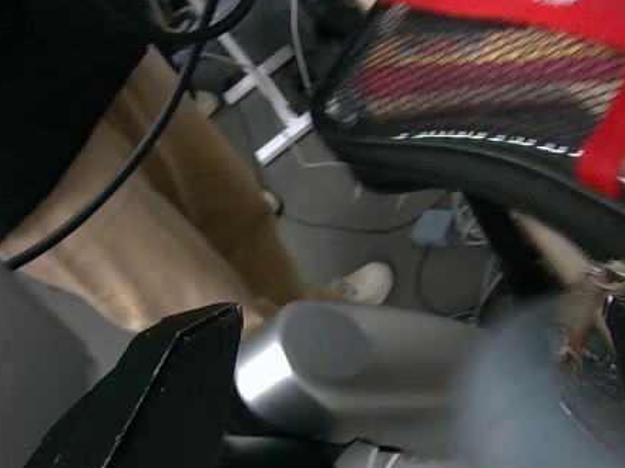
- How far off is pixel (157, 81) from whoever took this picture?
- Around 30.3 inches.
- How much distance separates the camera from pixel (140, 467)?
- Around 2.6 inches.
- Can you estimate how far pixel (211, 399) is from pixel (157, 81)?
- Around 29.1 inches.
- Is it pixel (211, 399) or pixel (486, 165) that's farther from the camera?
- Pixel (486, 165).
- Say which is nearer to the lens: pixel (316, 414) or pixel (461, 167).
- Pixel (461, 167).
- Can you tell if pixel (543, 218) is more than 10 inches away from the camera? Answer yes or no.
- No.
